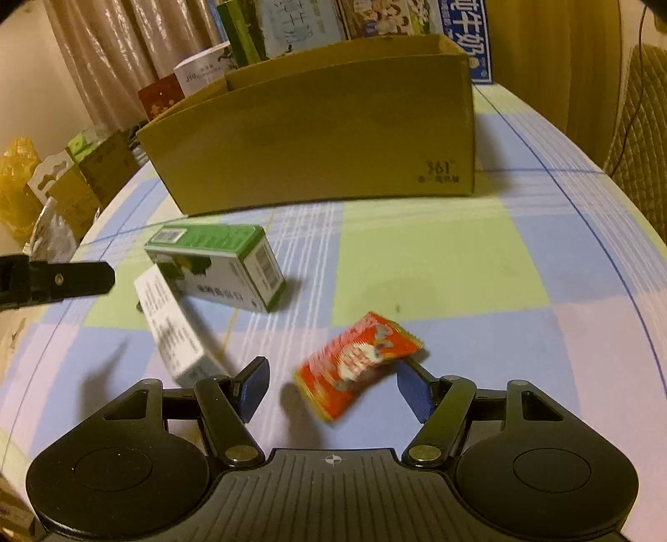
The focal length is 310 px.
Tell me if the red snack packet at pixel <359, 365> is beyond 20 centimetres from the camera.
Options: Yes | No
No
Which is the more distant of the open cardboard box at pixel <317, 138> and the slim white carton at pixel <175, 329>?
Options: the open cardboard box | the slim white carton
the open cardboard box
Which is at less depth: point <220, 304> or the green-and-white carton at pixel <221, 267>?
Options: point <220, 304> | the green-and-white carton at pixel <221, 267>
the green-and-white carton at pixel <221, 267>
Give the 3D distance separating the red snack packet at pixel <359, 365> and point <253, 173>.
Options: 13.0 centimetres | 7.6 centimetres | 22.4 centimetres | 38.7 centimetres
22.4 centimetres
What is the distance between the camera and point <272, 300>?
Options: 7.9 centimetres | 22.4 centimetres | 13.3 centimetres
22.4 centimetres
